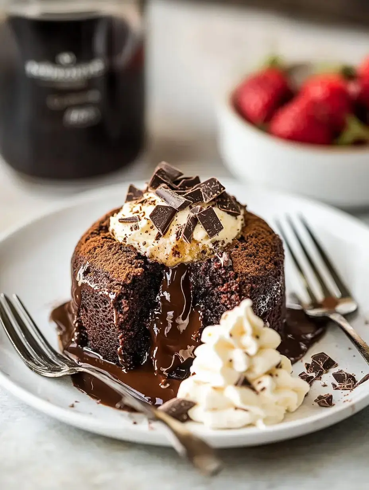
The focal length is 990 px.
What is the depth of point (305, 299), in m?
0.40
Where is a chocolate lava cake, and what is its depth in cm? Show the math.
Pixel: (166, 293)
Endpoints: (74, 330), (267, 224)
Size in the image = sqrt((267 - 74)^2 + (330 - 224)^2) = 220 px
Real size ≈ 8.2 cm
Depth = focal length * real size / size in the image = 990 * 8.2 / 220 = 36.9 cm
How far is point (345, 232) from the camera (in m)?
0.43
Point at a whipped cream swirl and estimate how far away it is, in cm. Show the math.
Pixel: (172, 238)
Endpoints: (110, 227), (236, 236)
Size in the image = sqrt((236 - 110)^2 + (236 - 227)^2) = 126 px
Real size ≈ 4.7 cm
Depth = focal length * real size / size in the image = 990 * 4.7 / 126 = 36.9 cm
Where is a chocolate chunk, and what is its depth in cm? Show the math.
Pixel: (177, 409)
Endpoints: (158, 408), (194, 406)
Size in the image = sqrt((194 - 158)^2 + (408 - 406)^2) = 36 px
Real size ≈ 1.2 cm
Depth = focal length * real size / size in the image = 990 * 1.2 / 36 = 33.0 cm
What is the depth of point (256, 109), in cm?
49.8
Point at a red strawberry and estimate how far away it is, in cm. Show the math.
Pixel: (301, 123)
Endpoints: (274, 114), (331, 133)
Size in the image = sqrt((331 - 274)^2 + (133 - 114)^2) = 60 px
Real size ≈ 2.9 cm
Depth = focal length * real size / size in the image = 990 * 2.9 / 60 = 47.9 cm
